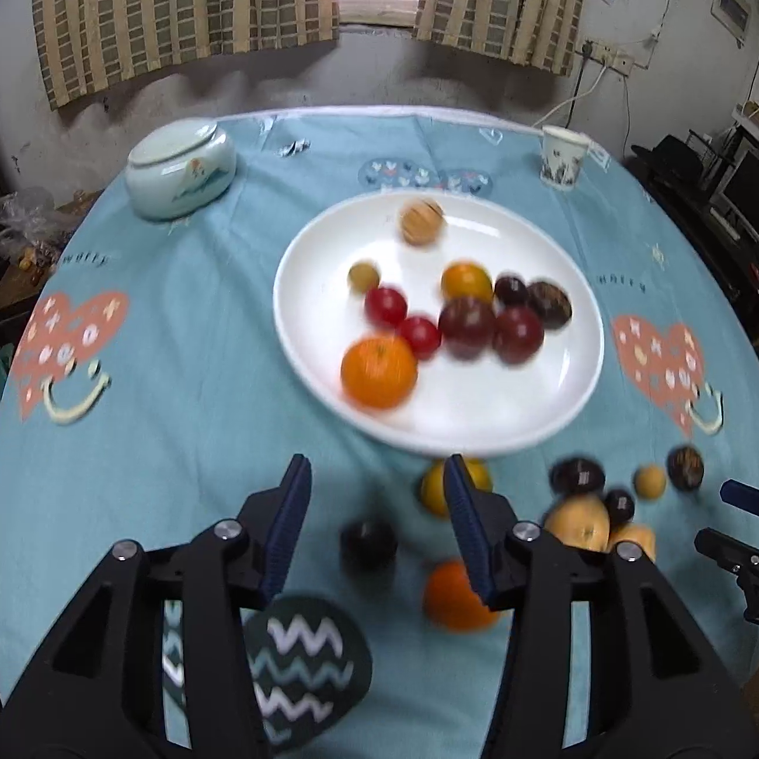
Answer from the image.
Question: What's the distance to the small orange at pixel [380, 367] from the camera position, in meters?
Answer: 0.202 m

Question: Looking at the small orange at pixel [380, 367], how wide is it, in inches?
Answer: 1.7 in

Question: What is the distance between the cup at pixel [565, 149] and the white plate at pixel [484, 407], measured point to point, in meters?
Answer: 0.384 m

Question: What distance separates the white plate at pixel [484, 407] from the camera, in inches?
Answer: 9.2 in

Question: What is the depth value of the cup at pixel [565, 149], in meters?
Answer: 0.359 m

